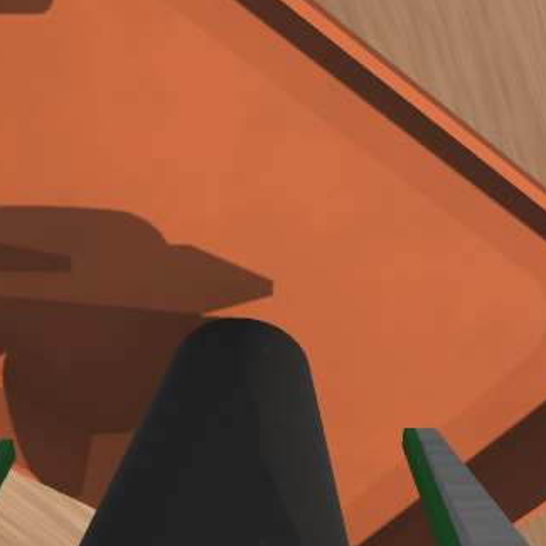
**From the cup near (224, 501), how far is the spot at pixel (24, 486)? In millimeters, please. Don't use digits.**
one hundred sixty-two millimetres

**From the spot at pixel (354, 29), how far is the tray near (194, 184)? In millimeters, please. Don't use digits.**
sixty-three millimetres

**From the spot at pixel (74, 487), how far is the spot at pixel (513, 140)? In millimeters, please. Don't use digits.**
one hundred eighty-three millimetres

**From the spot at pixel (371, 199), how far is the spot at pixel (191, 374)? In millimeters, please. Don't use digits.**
seventy-four millimetres

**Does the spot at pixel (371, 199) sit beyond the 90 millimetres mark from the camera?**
yes

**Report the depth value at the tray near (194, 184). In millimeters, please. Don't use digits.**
one hundred sixty-eight millimetres

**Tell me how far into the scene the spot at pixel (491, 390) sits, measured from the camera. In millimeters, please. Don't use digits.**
two hundred six millimetres

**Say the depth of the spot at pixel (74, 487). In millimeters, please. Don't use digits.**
two hundred four millimetres

